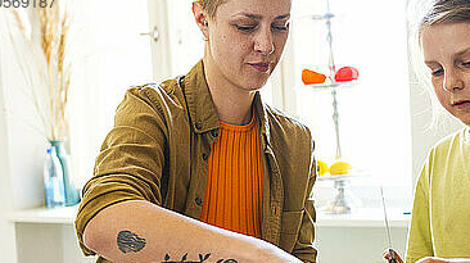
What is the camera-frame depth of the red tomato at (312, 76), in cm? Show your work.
Opposite edges: (301, 74), (326, 81)
Physical span across the view ~ 9.1 cm
Span in the image = sqrt((326 - 301)**2 + (81 - 74)**2) = 26 px
Focal length ~ 740 px
Distance from the camera = focal length * physical span / span in the image = 740 * 9.1 / 26 = 259.0 cm
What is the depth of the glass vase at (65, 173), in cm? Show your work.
Opposite edges: (60, 140), (67, 206)
Physical span across the view ~ 30.9 cm
Span in the image = sqrt((67 - 60)**2 + (206 - 140)**2) = 66 px
Distance from the camera = focal length * physical span / span in the image = 740 * 30.9 / 66 = 346.5 cm
